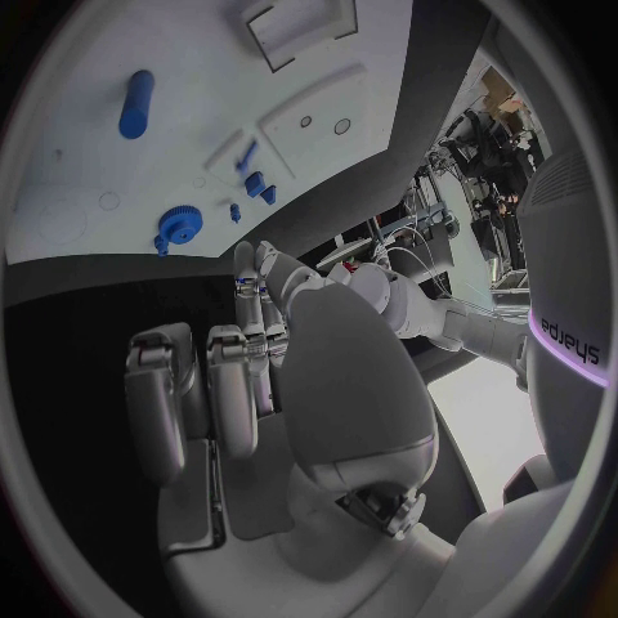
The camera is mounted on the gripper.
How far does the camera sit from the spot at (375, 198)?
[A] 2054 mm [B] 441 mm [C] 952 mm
B
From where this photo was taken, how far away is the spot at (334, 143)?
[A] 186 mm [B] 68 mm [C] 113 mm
A
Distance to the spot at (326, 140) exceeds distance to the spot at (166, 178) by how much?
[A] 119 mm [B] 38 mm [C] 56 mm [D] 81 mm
C
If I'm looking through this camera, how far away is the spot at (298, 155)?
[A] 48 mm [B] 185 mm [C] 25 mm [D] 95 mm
B
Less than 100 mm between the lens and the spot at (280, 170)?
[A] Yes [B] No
B
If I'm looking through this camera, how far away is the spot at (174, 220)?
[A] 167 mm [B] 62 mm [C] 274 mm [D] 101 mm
A
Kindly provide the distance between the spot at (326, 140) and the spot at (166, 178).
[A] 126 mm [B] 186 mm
B
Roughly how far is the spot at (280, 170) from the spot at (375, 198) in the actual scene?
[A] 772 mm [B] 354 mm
B
